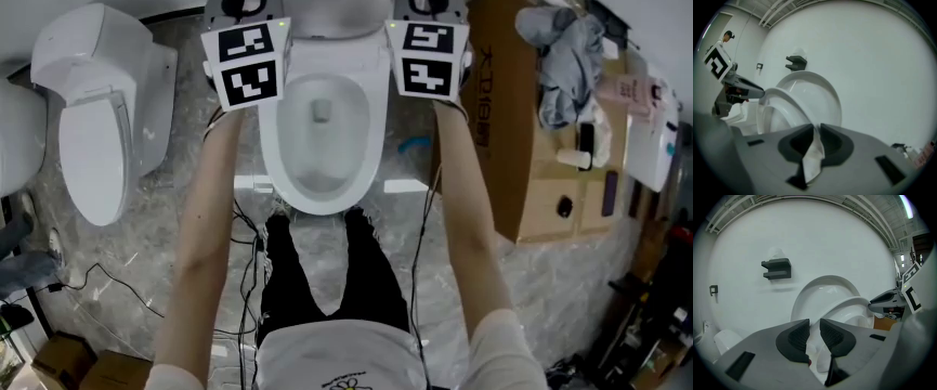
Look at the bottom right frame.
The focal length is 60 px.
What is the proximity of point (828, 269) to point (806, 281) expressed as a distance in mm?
195

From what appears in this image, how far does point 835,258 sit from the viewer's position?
1.411 ft

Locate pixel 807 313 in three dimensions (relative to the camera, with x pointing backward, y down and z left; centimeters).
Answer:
(-20.9, 8.5, 2.3)

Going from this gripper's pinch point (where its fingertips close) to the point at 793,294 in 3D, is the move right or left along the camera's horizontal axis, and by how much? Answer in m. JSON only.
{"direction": "left", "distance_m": 0.149}

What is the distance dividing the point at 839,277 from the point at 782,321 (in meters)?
0.486

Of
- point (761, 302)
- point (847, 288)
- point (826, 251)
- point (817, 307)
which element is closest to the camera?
point (817, 307)

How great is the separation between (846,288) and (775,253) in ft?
1.450

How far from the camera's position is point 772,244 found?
322 mm

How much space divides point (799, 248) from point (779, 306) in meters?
0.456

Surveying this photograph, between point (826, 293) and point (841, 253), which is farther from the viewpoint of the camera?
point (841, 253)

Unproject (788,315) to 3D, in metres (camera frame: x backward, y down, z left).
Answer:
(-0.384, 0.183, 0.189)

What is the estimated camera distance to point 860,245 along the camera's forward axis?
49.3 cm

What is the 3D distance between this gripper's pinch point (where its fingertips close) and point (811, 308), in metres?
0.108

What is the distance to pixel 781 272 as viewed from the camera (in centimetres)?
28.8

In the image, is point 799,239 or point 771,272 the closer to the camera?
point 771,272

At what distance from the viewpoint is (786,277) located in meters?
0.362

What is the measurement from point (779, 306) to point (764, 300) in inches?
4.80

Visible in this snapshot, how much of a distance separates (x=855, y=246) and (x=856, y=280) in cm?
41.8

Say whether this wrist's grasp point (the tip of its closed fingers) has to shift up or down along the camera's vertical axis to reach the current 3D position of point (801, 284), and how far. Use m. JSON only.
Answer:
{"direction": "up", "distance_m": 0.099}

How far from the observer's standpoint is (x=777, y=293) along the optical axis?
362 mm

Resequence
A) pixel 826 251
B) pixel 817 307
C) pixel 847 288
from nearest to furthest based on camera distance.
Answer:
pixel 817 307 → pixel 847 288 → pixel 826 251

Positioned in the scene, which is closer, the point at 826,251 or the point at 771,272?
the point at 771,272

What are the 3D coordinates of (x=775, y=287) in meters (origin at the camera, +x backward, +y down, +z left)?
(-0.358, -0.025, 0.270)

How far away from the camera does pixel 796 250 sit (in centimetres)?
36.7

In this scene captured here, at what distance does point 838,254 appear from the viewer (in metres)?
0.433

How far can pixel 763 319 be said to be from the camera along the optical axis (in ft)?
1.136

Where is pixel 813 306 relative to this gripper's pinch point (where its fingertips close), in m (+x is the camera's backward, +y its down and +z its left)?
(-0.109, 0.006, 0.008)
